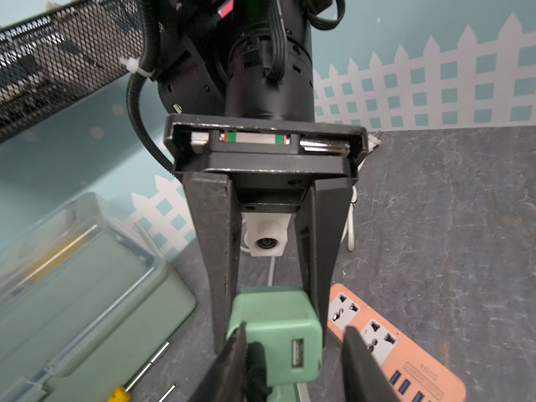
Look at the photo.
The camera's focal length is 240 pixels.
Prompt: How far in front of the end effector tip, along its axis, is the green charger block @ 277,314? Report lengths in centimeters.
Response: 1.4 centimeters more.

